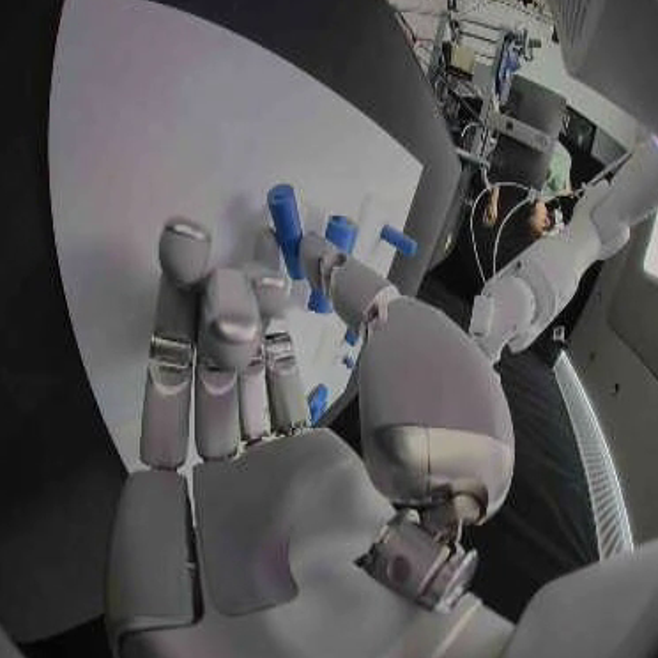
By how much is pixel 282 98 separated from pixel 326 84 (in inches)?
1.52

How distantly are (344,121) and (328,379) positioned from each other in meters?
0.297

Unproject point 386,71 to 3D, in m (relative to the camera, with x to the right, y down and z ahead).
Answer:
(0.054, -0.178, 0.154)

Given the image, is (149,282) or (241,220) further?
(241,220)

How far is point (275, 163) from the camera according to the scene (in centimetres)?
12.1

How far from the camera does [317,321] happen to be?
254 mm

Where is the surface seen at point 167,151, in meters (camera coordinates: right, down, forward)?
(-0.068, -0.059, 0.073)

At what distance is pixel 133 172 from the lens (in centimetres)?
6.6

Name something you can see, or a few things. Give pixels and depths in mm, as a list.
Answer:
- cylinder (287, 216): 119 mm

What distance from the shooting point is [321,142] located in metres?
0.140

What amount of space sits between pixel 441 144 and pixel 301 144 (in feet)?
1.140

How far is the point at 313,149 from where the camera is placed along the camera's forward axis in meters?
0.138

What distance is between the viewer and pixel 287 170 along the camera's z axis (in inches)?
5.13

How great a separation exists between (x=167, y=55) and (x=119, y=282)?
8.2 centimetres

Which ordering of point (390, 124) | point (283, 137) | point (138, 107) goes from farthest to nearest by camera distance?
point (390, 124) > point (283, 137) > point (138, 107)

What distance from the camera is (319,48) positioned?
10.1 centimetres

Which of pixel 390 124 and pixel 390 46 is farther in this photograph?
pixel 390 124

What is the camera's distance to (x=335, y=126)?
0.466ft
